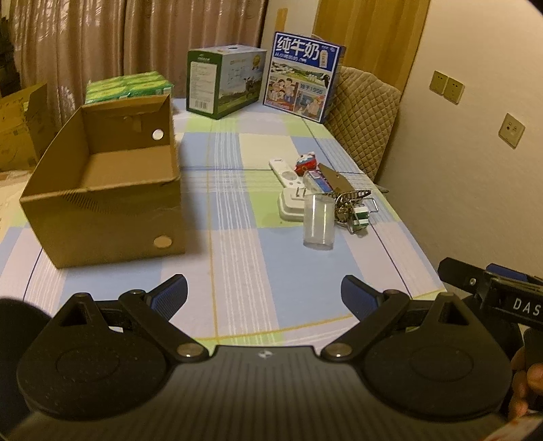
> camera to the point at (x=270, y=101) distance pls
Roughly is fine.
~84 centimeters
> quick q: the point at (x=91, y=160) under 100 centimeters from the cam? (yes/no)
yes
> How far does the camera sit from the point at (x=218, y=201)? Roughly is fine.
~45 centimeters
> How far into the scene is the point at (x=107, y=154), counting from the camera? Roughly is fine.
~50 centimeters
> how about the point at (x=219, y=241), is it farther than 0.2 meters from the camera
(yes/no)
yes
